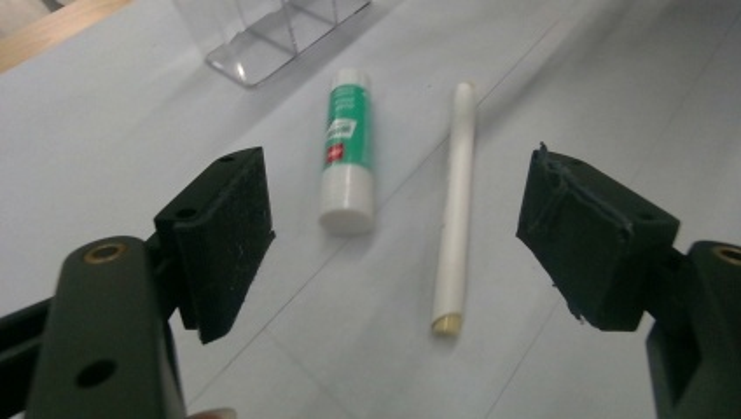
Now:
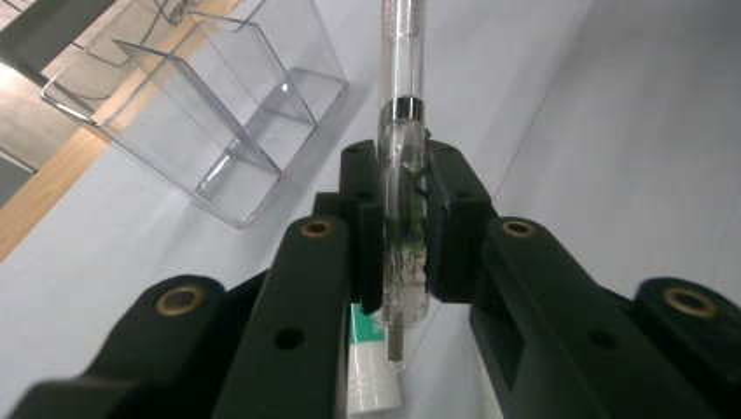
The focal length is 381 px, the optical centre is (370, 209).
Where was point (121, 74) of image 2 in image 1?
out of view
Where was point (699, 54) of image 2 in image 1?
[662, 40]
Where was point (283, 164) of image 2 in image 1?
[300, 49]
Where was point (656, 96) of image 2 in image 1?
[623, 61]
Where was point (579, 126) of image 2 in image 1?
[559, 69]
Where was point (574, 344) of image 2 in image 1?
on the gripper
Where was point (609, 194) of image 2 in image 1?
[571, 119]
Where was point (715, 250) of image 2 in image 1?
[640, 167]
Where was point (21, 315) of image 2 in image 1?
[7, 123]
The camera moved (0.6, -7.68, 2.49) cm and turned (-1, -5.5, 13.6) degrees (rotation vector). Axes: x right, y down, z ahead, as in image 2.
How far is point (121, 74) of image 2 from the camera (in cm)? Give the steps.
Same point in image 1: out of view, so can't triangulate
Estimated depth: about 19.2 cm
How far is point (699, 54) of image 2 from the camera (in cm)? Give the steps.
Same point in image 1: (662, 40)
Lens distortion: small
Without the rotation = (662, 40) rotated by (1, 5.5, -13.6) degrees = (673, -56)
Disparity in y = -56 - 54 = -110 px
Pixels from centre = -56 - 209 = -265 px
Depth = (focal length * move down - pixels from centre * move ahead) / disparity = (381 * (-7.68) - (-265) * 2.49) / (-110) = (-2926.08 - (-659.85)) / (-110) = -2266.23 / (-110) = 20.6 cm
